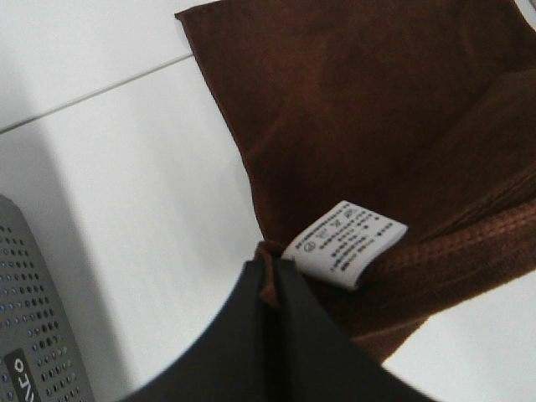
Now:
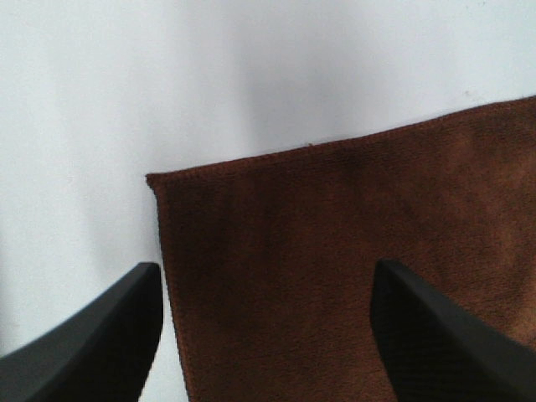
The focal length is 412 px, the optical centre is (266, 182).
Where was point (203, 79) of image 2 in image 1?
[181, 149]
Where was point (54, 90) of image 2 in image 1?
[115, 171]
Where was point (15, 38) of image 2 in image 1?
[93, 152]
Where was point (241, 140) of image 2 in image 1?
[205, 172]
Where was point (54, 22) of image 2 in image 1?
[109, 141]
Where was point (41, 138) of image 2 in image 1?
[113, 194]
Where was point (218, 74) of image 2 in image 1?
[188, 145]
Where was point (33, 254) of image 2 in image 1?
[120, 248]
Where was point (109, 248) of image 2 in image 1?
[155, 237]
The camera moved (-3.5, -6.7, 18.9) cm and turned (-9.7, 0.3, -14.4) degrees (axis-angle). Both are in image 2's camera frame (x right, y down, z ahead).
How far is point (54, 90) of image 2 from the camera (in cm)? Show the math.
Same point in image 1: (115, 171)
Lens distortion: small
Without the rotation = (115, 171) rotated by (9.7, -0.3, 14.4) degrees = (125, 62)
Shift in x = 125 - 54 = 71 px
Pixels from centre = 125 - 266 = -141 px
Depth = (focal length × move right - pixels from centre × move ahead) / shift = (412 × (-3.5) - (-141) × 18.9) / 71 = (-1442 - (-2664.9)) / 71 = 1222.9 / 71 = 17.2 cm
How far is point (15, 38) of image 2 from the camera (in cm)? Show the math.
Same point in image 1: (93, 152)
Lens distortion: small
Without the rotation = (93, 152) rotated by (9.7, -0.3, 14.4) degrees = (106, 36)
Shift in x = 106 - 15 = 91 px
Pixels from centre = 106 - 266 = -160 px
Depth = (focal length × move right - pixels from centre × move ahead) / shift = (412 × (-3.5) - (-160) × 18.9) / 91 = (-1442 - (-3024)) / 91 = 1582 / 91 = 17.4 cm
